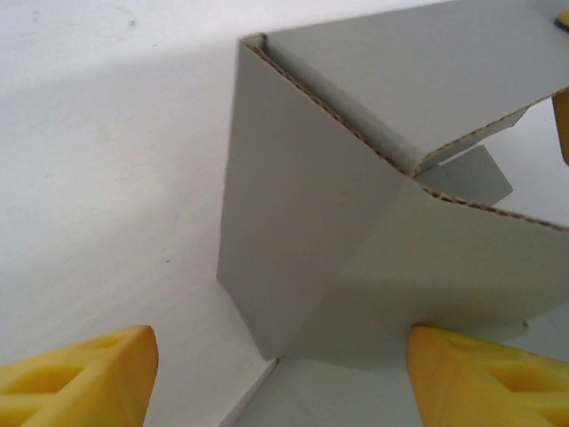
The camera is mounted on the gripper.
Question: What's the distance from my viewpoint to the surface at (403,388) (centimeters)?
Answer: The surface at (403,388) sits about 15.4 centimeters away.

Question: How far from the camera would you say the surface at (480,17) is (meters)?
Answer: Roughly 0.086 meters from the viewpoint.

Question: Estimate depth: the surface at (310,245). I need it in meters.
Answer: Around 0.077 meters.

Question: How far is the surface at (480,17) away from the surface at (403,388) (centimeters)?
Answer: approx 14.4 centimeters

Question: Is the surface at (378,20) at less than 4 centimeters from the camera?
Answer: No

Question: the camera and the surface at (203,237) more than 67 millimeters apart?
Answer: Yes

